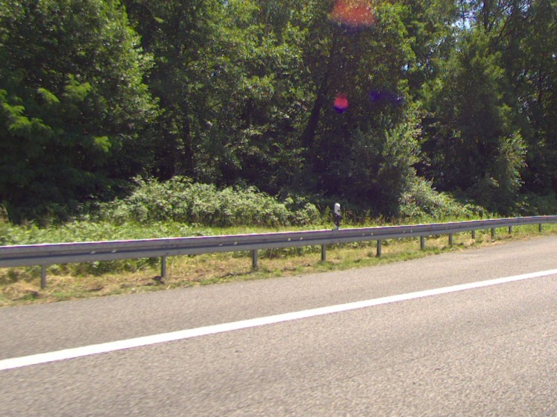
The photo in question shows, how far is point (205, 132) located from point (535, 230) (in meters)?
20.5

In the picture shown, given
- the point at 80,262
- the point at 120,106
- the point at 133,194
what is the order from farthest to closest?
1. the point at 120,106
2. the point at 133,194
3. the point at 80,262

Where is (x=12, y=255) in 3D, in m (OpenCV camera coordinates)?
(-3.83, 0.66, 8.39)

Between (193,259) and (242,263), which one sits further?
(193,259)

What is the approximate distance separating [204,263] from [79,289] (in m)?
3.41

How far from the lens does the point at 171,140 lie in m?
44.2

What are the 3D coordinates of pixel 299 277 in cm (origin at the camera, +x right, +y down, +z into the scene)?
(38, 119, 992)

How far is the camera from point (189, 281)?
9452 mm

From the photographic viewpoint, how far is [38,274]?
10.4 m

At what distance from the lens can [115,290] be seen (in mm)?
8792

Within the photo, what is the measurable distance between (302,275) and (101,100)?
21.1m

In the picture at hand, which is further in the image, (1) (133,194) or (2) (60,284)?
(1) (133,194)

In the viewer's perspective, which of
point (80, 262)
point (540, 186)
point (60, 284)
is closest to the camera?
point (60, 284)

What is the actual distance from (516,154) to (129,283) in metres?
36.8

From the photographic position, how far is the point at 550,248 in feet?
49.4

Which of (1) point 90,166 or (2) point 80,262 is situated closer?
(2) point 80,262

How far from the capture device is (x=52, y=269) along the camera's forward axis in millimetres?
10739

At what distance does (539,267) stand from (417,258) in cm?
274

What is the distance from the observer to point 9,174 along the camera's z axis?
22821mm

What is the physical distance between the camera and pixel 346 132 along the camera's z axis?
39448mm

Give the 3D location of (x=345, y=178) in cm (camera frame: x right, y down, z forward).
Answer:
(407, -173, 3269)

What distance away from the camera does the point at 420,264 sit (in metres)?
11.8

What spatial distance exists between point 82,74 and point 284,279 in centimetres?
1888
